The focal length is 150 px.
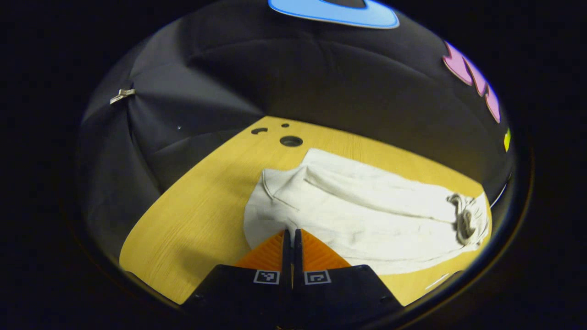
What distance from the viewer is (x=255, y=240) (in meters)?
0.142

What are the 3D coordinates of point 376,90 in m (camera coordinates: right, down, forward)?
(0.186, -0.201, 0.247)

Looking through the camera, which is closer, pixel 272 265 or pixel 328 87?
pixel 272 265

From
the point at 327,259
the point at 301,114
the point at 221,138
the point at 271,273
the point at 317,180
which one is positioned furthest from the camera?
the point at 221,138

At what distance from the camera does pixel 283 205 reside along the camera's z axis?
19.0cm

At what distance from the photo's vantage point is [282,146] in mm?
318

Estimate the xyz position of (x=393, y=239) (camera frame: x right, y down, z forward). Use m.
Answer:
(0.141, 0.113, 0.148)

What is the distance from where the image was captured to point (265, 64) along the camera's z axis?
0.895ft

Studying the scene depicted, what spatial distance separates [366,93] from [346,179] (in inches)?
9.32

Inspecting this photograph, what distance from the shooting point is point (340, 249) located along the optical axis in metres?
0.140

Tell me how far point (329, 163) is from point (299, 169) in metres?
0.071

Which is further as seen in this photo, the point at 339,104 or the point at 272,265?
the point at 339,104

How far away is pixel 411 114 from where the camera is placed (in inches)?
9.91

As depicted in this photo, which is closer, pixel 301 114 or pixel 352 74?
pixel 352 74

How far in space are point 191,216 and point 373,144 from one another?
1.462 feet

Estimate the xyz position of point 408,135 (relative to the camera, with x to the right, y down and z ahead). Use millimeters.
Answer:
(321, -104, 307)

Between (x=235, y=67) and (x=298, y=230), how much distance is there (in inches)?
17.73

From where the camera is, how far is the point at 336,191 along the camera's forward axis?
0.209m

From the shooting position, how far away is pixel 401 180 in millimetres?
243

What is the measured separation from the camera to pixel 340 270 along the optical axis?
0.207 ft

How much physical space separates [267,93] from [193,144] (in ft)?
1.064

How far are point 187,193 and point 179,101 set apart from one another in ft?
1.241

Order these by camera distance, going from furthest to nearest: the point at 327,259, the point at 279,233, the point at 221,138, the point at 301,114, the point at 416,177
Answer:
1. the point at 221,138
2. the point at 301,114
3. the point at 416,177
4. the point at 279,233
5. the point at 327,259
